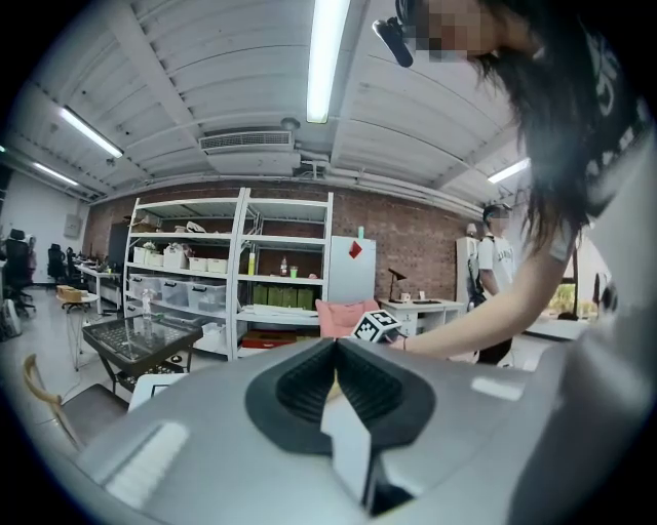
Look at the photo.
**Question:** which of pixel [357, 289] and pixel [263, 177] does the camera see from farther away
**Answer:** pixel [263, 177]

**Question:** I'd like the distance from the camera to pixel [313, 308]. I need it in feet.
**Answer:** 6.0

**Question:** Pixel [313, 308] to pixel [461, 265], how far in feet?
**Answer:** 9.4

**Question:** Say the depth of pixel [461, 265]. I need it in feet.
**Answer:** 8.2

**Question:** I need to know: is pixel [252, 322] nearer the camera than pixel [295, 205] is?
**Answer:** no

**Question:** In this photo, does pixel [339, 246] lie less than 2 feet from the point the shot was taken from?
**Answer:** no

